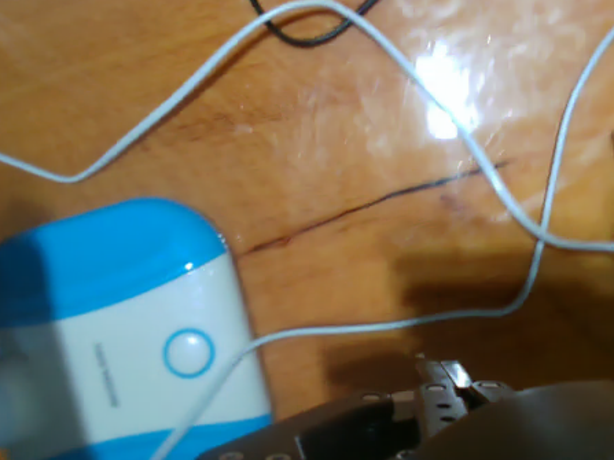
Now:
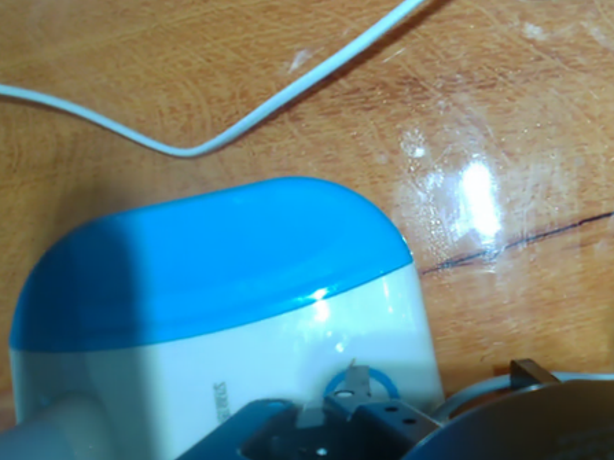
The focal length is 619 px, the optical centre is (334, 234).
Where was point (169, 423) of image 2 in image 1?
[74, 370]
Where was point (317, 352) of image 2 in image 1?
[162, 320]
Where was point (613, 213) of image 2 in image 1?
[363, 206]
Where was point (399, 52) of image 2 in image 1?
[212, 96]
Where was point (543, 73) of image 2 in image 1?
[312, 106]
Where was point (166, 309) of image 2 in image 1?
[62, 297]
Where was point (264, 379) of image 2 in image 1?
[128, 338]
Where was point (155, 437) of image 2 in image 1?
[67, 379]
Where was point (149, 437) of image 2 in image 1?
[61, 378]
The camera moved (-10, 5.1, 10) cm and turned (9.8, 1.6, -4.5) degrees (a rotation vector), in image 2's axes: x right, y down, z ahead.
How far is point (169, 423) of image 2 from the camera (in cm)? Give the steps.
In image 1: (74, 370)
Lens distortion: small
Corrected for the turn = (74, 370) rotated by (-9.8, -1.6, 4.5) degrees = (24, 465)
Disparity in x = 24 − 169 = -145 px
Pixels from centre = 24 − 334 = -310 px
Depth = (focal length × move right − pixels from centre × move ahead) ÷ disparity = (619 × (-10) − (-310) × 10) ÷ (-145) = (-6190 − (-3100)) ÷ (-145) = -3090 ÷ (-145) = 21.3 cm
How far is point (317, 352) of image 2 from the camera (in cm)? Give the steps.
In image 1: (162, 320)
Lens distortion: small
Corrected for the turn = (162, 320) rotated by (-9.8, -1.6, 4.5) degrees = (125, 417)
Disparity in x = 125 − 317 = -192 px
Pixels from centre = 125 − 334 = -209 px
Depth = (focal length × move right − pixels from centre × move ahead) ÷ disparity = (619 × (-10) − (-209) × 10) ÷ (-192) = (-6190 − (-2090)) ÷ (-192) = -4100 ÷ (-192) = 21.4 cm
